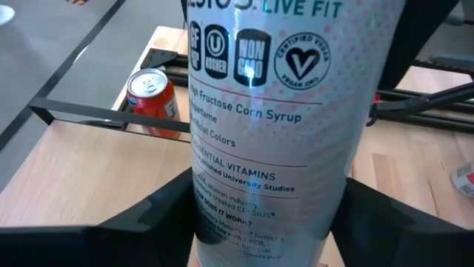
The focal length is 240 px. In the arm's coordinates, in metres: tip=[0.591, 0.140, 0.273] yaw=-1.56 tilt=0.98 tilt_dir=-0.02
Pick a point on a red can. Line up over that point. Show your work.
Red can: pixel (152, 100)
Where the gripper would land: (261, 177)
Offset right in the picture: about -0.121 m
Offset up in the picture: about 0.178 m
Picture right, in the arm's axes = (cos(yaw), sin(yaw)) = (cos(-1.56), sin(-1.56)) = (0.011, -1.000)
Picture up, in the arm's axes = (-sin(yaw), cos(yaw)) = (1.000, 0.011)
Move = offset right * picture right + offset up * picture up = -0.121 * (0.011, -1.000) + 0.178 * (1.000, 0.011) = (0.177, 0.123) m
Goal = tip + move = (0.591, 0.140) + (0.177, 0.123) = (0.768, 0.263) m
Distance to move = sqrt(0.177^2 + 0.123^2) = 0.216 m
Lined up to begin with (within 0.02 m)? 0.216 >= 0.02, so no
